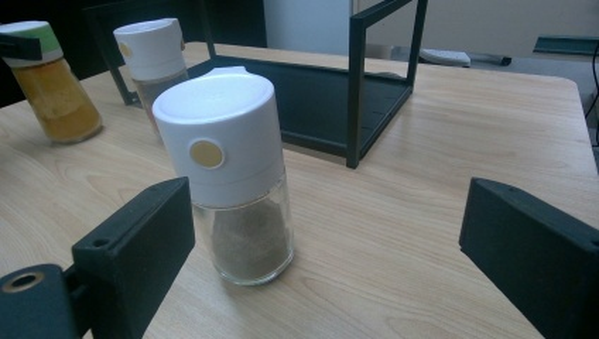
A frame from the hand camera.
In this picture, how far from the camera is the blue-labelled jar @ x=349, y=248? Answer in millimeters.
Not in view.
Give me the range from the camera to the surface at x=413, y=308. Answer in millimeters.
185 mm.
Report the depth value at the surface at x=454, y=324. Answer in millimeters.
176 mm.
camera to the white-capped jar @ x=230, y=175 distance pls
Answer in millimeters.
139 mm.
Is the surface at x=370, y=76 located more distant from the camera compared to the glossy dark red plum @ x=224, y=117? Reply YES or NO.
Not in view.
